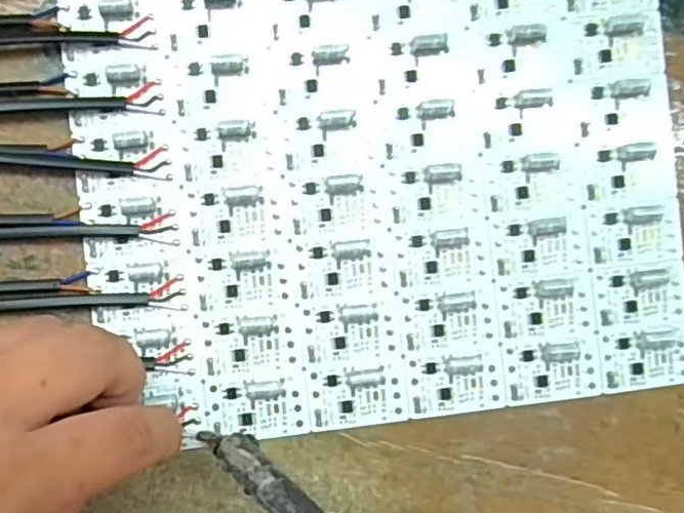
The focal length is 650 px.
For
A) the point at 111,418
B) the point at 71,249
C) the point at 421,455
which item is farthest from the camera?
the point at 421,455

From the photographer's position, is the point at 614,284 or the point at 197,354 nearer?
the point at 197,354

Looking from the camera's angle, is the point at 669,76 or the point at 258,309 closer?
the point at 258,309

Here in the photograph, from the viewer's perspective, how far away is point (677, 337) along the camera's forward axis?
0.926 ft

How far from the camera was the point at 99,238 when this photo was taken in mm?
244

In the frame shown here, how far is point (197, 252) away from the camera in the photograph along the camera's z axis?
0.251m

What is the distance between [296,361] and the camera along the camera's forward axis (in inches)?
10.19

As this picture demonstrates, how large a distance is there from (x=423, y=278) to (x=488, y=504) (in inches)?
3.79

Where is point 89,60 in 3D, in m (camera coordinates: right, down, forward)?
(-0.099, -0.076, 0.242)

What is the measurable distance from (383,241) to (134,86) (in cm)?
11.5

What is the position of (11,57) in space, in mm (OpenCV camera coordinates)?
(-129, -77, 238)

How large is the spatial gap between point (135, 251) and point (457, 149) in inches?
5.32

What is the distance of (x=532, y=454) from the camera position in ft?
0.906

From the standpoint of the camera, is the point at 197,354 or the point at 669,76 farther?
the point at 669,76

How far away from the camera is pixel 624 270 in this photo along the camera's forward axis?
0.279 m

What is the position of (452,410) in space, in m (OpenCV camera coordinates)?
(0.043, 0.063, 0.269)

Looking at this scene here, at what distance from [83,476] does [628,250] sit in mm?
224

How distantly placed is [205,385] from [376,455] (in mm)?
75

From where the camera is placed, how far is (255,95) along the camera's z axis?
254mm

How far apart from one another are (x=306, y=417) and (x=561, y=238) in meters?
0.126

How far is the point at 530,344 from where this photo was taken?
274 mm

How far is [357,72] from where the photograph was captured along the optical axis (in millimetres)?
261

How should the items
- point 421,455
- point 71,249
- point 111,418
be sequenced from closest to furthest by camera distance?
point 111,418 < point 71,249 < point 421,455
